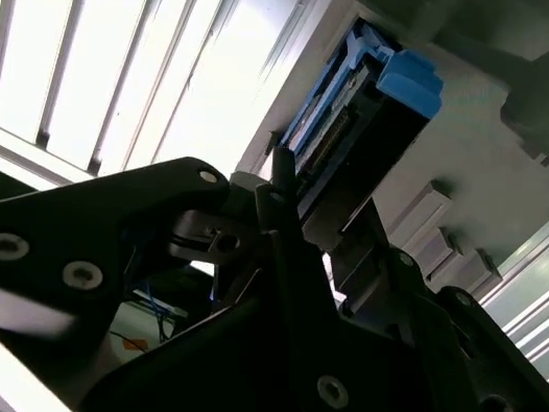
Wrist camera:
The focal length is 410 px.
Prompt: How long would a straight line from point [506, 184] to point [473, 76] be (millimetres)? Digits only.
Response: 79

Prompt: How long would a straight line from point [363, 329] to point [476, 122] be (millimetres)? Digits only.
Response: 216

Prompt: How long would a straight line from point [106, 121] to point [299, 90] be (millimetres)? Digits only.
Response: 137

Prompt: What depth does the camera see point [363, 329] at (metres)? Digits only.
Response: 0.086

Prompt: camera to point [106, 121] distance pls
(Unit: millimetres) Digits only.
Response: 293

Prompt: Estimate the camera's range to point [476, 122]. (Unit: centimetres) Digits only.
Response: 25.6

